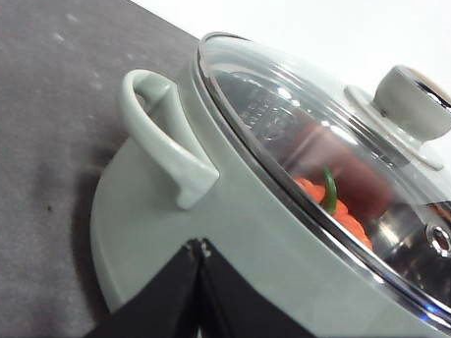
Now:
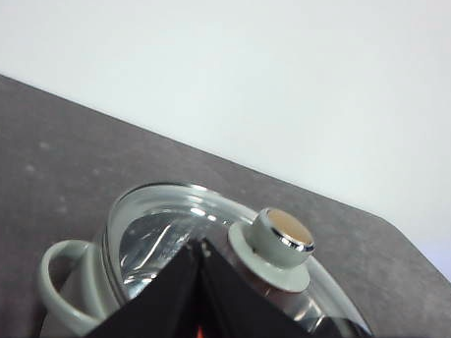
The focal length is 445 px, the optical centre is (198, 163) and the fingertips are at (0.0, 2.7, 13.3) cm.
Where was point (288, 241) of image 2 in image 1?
[437, 97]
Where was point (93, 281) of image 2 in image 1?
[186, 121]
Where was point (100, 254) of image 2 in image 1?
[194, 90]
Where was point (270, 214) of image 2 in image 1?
[409, 69]
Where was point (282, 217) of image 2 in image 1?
[419, 75]
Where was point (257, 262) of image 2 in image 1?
[389, 126]
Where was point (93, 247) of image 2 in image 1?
[177, 88]
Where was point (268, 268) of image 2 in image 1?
[401, 134]
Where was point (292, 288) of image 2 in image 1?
[428, 159]
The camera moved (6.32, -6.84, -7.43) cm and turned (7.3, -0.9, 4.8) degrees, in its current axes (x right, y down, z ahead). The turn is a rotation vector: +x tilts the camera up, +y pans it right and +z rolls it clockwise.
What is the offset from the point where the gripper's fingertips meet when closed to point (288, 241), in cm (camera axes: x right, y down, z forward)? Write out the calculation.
Same point in image 1: (437, 97)
Lens distortion: small
Corrected for the turn = (437, 97) rotated by (-7.3, 0.9, -4.8) degrees = (439, 134)
Parallax in x = 439 - 288 = 151 px
Pixels from centre = 439 - 198 = 241 px
Depth = (focal length * move right - pixels from centre * move ahead) / parallax = (445 * 6.32 - 241 * (-7.43)) / 151 = (2812.4 - (-1790.63)) / 151 = 4603.03 / 151 = 30.5 cm
Right of the camera = (x - centre x) * depth / focal length = (288 - 198) * 30.5 / 445 = 6.2 cm
Down from the camera = (y - centre y) * depth / focal length = (241 - 163) * 30.5 / 445 = 5.3 cm
From the fingertips = (right, down, depth) - fingertips = (6.2, 5.3, 30.5) - (0.0, 2.7, 13.3) = (6.2, 2.6, 17.2) cm
Between the fingers? no
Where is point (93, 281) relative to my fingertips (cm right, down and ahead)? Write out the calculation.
Same point in image 1: (186, 121)
Lens distortion: small
Corrected for the turn = (186, 121) rotated by (-7.3, 0.9, -4.8) degrees = (192, 179)
Parallax in y = 179 - 281 = -102 px
Pixels from centre = 179 - 163 = 16 px
Depth = (focal length * move down - pixels from centre * move ahead) / parallax = (445 * (-6.84) - 16 * (-7.43)) / (-102) = (-3043.8 - (-118.88)) / (-102) = -2924.92 / (-102) = 28.7 cm
Right of the camera = (x - centre x) * depth / focal length = (93 - 198) * 28.7 / 445 = -6.8 cm
Down from the camera = (y - centre y) * depth / focal length = (281 - 163) * 28.7 / 445 = 7.6 cm
From the fingertips = (right, down, depth) - fingertips = (-6.8, 7.6, 28.7) - (0.0, 2.7, 13.3) = (-6.8, 4.9, 15.4) cm
Between the fingers? no
